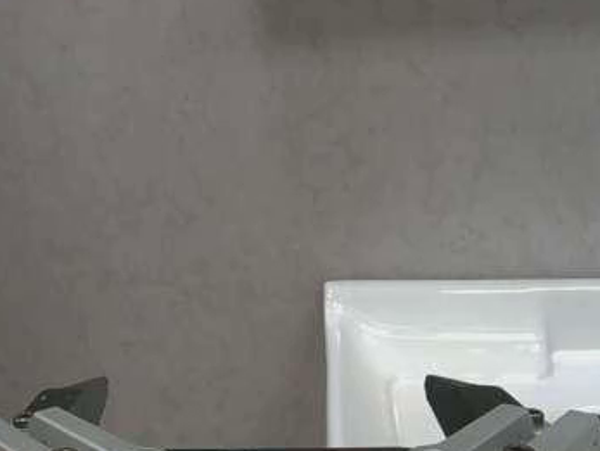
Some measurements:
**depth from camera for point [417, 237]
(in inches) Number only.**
27.5

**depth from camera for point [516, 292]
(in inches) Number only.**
27.1

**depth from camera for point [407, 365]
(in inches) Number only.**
25.9

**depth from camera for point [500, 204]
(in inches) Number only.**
27.0

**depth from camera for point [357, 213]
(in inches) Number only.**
27.2

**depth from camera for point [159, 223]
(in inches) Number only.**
27.5

